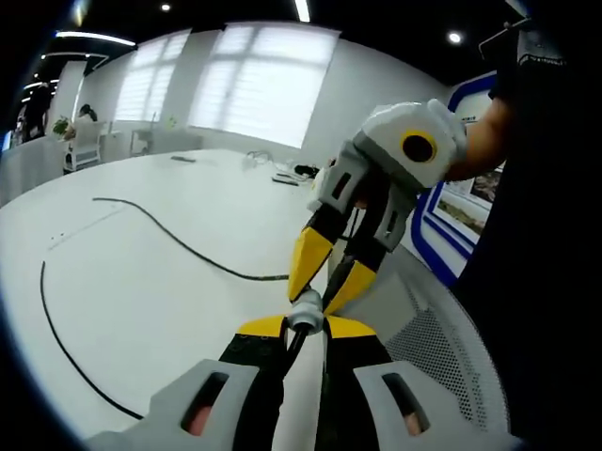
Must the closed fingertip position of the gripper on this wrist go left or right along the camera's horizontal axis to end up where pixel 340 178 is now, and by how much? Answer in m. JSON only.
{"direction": "right", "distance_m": 0.026}

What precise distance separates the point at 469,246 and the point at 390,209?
5.163 feet

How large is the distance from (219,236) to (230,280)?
15.4cm

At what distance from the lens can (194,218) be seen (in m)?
0.479

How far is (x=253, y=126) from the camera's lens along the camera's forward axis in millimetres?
2292

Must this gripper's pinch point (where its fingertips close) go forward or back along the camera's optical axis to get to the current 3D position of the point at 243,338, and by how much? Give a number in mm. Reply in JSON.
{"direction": "back", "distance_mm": 37}

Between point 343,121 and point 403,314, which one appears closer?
point 403,314

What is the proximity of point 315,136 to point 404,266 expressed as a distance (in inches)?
87.05

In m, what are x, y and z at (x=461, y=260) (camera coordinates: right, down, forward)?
(1.256, 0.270, 1.212)

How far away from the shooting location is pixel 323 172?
0.522ft

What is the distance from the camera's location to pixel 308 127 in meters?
2.149

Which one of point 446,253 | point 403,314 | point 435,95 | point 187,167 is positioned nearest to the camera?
point 403,314

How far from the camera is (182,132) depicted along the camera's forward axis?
94.68 inches

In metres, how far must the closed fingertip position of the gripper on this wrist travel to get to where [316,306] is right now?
0.010

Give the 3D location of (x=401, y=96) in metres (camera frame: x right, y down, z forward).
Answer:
(1.149, -1.554, 1.780)

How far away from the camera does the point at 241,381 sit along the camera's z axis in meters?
0.049

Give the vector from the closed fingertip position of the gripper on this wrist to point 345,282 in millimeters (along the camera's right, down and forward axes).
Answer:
(26, -19, 21)

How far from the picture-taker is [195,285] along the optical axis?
28.9 centimetres

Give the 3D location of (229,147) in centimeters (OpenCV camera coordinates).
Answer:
(-101.9, -107.2, 240.9)

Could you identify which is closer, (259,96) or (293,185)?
(293,185)

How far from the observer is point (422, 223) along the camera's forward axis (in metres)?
1.855

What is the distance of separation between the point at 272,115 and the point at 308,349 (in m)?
2.561

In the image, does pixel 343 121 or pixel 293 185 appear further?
pixel 343 121

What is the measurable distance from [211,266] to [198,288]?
0.221 feet

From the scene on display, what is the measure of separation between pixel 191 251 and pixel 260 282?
6.26 inches

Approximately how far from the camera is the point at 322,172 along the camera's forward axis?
161mm

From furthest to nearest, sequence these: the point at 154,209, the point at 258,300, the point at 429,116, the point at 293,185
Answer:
the point at 293,185 → the point at 154,209 → the point at 258,300 → the point at 429,116
